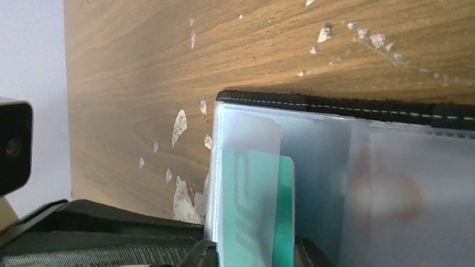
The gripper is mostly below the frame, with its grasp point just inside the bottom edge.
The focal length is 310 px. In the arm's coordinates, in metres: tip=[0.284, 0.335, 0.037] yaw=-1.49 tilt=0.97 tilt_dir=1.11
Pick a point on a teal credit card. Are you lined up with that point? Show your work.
Teal credit card: at (258, 181)
Going straight down, the gripper lands at: (273, 252)
Gap right in the picture ~ -0.009 m
Gap up in the picture ~ 0.022 m
Picture right, in the arm's axes = (cos(yaw), sin(yaw)) = (cos(-1.49), sin(-1.49)) = (0.081, -0.997)
Picture up, in the arm's axes = (-sin(yaw), cos(yaw)) = (0.997, 0.081)
Move = gap right * picture right + gap up * picture up = -0.009 * (0.081, -0.997) + 0.022 * (0.997, 0.081) = (0.021, 0.011) m
Target = tip + move = (0.284, 0.335) + (0.021, 0.011) = (0.305, 0.346) m
Length of the move = sqrt(0.021**2 + 0.011**2) = 0.024 m
Lined up (within 0.02 m)? 0.024 >= 0.02, so no
